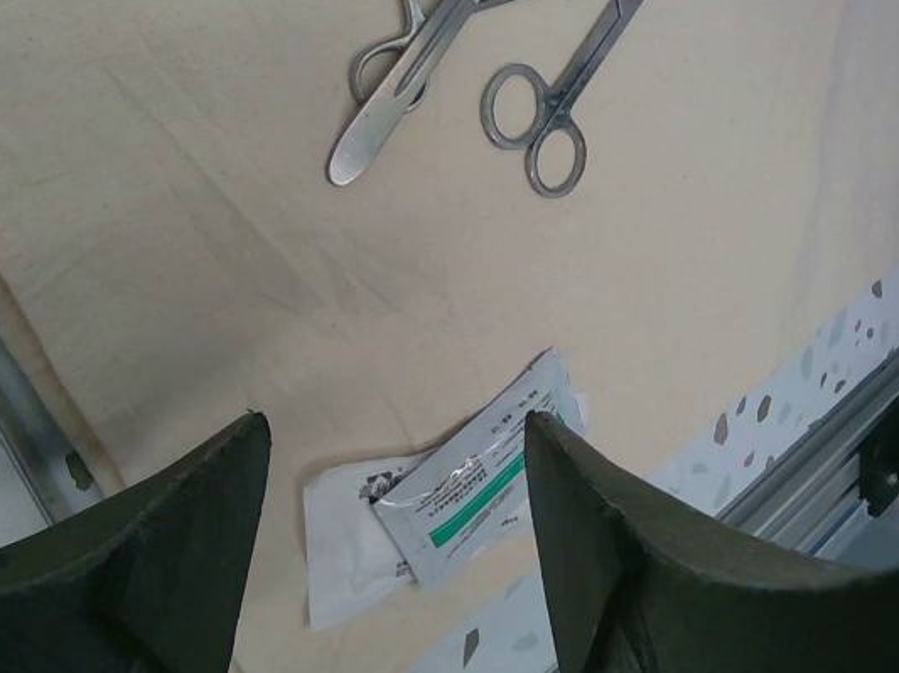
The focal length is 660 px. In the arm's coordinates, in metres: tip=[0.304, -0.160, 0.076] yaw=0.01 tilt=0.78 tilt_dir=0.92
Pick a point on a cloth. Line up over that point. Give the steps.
Cloth: at (113, 76)
Spot straight below the gripper: (299, 348)
Gap right in the image: about -0.044 m
Gap up in the image: about 0.075 m
Image right, in the arm's axes = (cos(yaw), sin(yaw)) = (cos(0.01), sin(0.01)) = (1.000, 0.010)
Image up, in the arm's axes = (-sin(yaw), cos(yaw)) = (-0.010, 1.000)
Move = gap right * image right + gap up * image up = -0.044 * (1.000, 0.010) + 0.075 * (-0.010, 1.000) = (-0.045, 0.075) m
New position = tip + move = (0.304, -0.160) + (-0.045, 0.075) = (0.259, -0.085) m
Distance to move = sqrt((-0.045)^2 + 0.075^2) = 0.087 m
Lined up before the move (within 0.02 m)? 0.087 >= 0.02, so no
